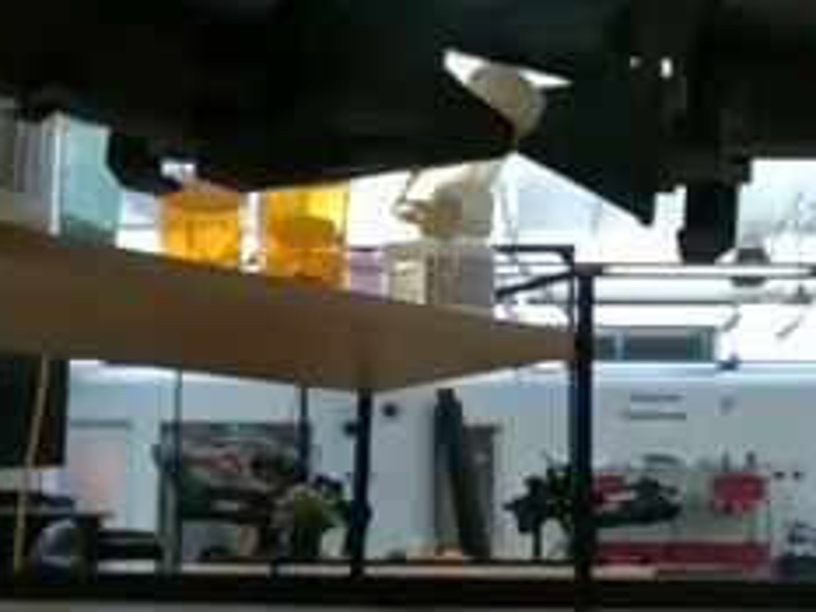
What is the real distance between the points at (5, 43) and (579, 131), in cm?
19.3
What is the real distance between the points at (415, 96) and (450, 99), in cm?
1.0
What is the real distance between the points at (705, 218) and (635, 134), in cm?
4.0
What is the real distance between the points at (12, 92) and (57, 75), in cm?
2.0
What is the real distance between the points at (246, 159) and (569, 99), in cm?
11.7
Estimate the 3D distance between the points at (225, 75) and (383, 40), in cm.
6.7
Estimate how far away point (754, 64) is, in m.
0.339
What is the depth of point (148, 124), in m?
0.309
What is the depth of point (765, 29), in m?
0.337
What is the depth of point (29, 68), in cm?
28.2
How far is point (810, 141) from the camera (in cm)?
35.2
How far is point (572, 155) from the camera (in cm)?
40.1
